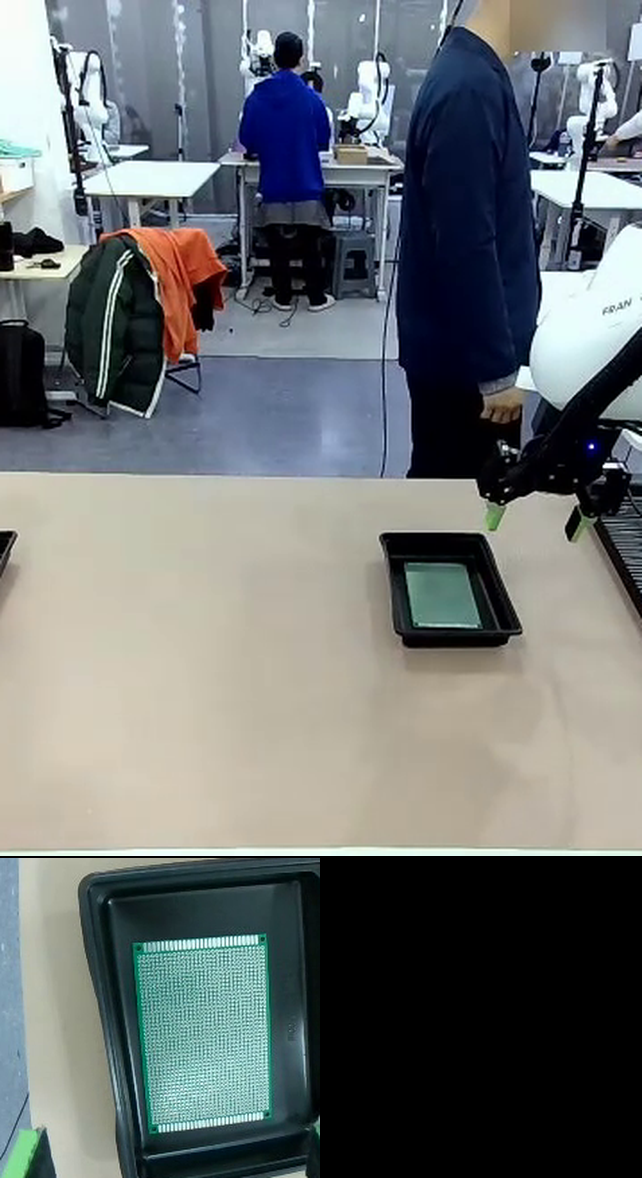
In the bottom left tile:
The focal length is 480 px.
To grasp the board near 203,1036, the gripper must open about 7.8 cm.
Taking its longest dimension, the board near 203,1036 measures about 11.7 cm.
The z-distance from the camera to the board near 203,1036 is 28.7 cm.
